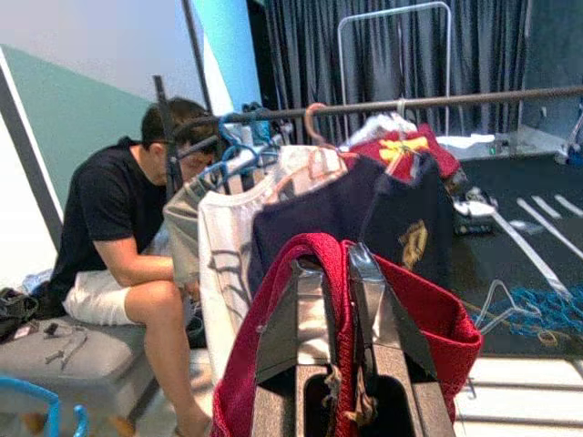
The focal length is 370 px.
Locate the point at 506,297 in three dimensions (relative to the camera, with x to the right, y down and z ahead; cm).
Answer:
(75.2, 29.7, 129.1)

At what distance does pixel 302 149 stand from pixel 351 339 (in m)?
0.665

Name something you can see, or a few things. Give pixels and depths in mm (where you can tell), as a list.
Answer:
- person (114, 232): 922 mm
- clothes rail (429, 102)

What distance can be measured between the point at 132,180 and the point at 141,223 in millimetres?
117

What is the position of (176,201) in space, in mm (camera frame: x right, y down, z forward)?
(-207, -20, 652)

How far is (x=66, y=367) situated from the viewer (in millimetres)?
907

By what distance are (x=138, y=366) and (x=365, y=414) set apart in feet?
3.474

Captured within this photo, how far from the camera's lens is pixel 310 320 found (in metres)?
0.071

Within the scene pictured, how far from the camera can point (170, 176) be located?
0.719 metres

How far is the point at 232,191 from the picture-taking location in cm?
66.3

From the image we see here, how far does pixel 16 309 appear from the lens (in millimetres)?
1279

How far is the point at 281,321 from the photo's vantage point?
2.91 inches

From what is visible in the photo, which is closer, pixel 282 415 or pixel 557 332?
pixel 282 415

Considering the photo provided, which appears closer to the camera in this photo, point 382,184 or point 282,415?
point 282,415

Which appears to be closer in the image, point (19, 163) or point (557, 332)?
point (557, 332)

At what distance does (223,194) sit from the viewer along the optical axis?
655 mm

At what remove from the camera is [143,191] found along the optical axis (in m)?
0.998

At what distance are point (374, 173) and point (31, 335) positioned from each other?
1.029 m
